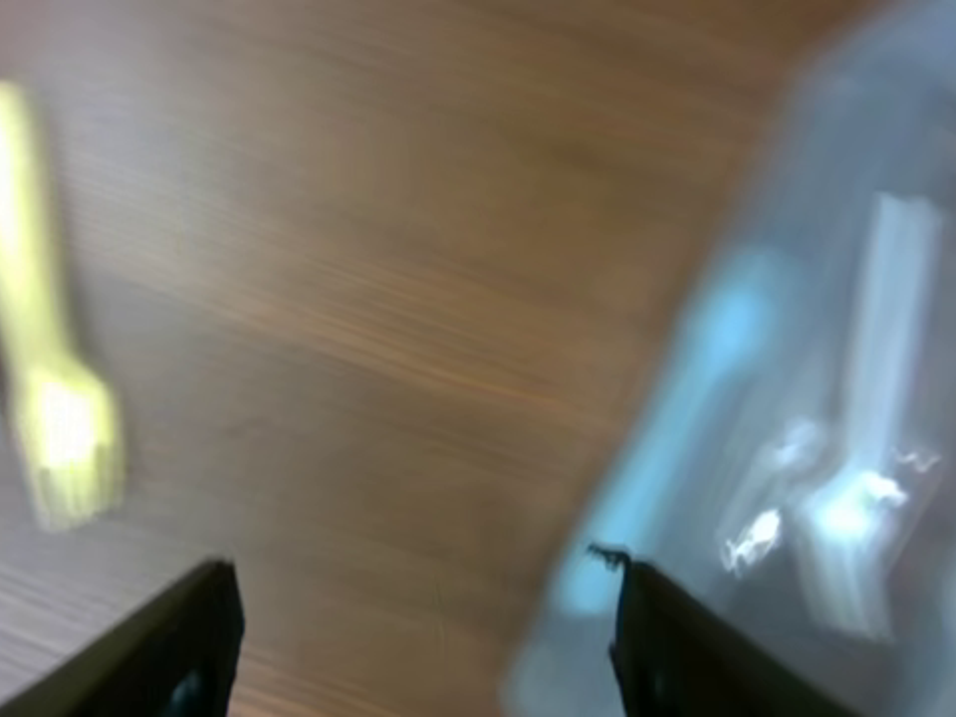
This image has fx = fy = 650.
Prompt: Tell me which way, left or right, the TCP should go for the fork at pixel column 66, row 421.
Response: left

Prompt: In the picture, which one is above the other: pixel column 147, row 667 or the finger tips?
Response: the finger tips

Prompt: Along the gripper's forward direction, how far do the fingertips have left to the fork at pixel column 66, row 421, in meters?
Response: 0.131

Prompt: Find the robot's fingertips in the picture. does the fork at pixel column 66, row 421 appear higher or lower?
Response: higher

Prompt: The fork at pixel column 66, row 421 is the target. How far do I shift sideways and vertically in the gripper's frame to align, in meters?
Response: left by 0.135 and down by 0.052

